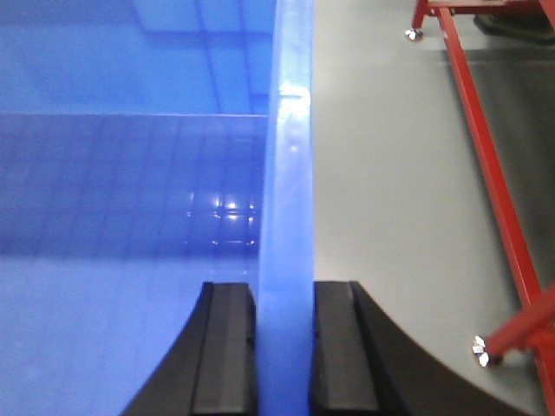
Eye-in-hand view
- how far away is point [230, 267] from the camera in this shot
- around 11.2 inches
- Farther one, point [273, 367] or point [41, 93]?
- point [41, 93]
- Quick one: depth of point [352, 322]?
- around 3.9 inches
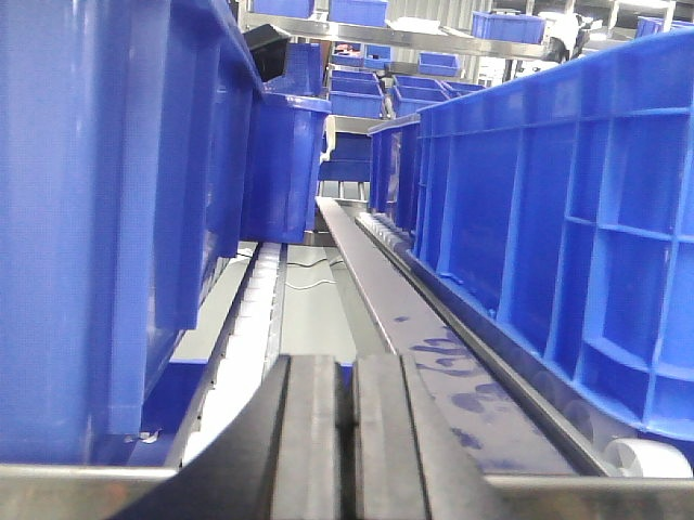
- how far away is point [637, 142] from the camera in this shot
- around 8.9 inches
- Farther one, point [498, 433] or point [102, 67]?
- point [498, 433]
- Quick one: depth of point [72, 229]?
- around 6.4 inches
